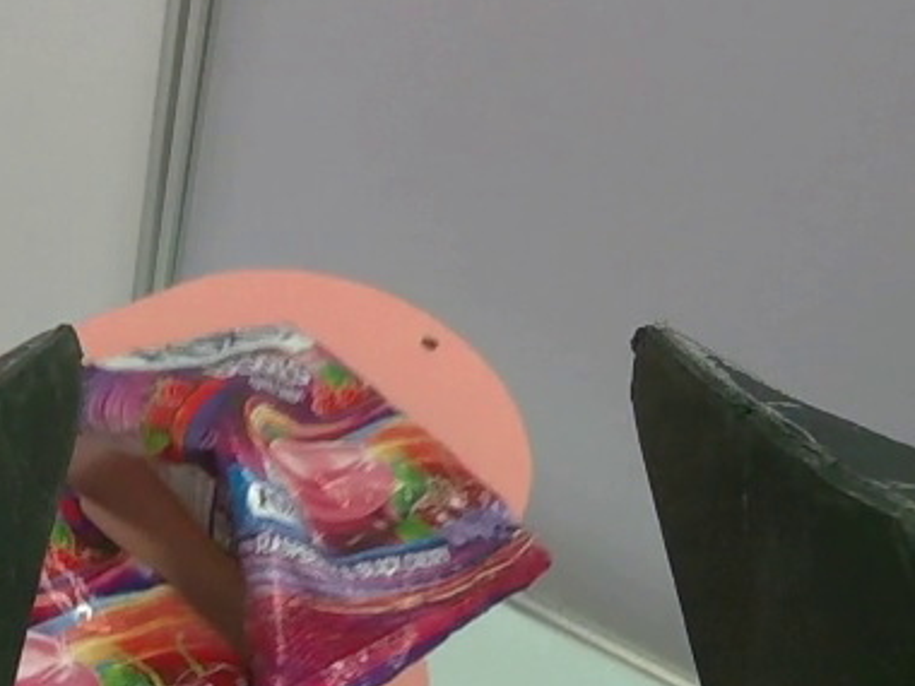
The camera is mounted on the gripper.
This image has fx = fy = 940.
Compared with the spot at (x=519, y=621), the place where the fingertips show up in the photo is higher.
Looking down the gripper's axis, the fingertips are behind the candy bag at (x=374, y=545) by 3.0 centimetres.
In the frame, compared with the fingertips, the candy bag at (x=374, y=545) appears lower.
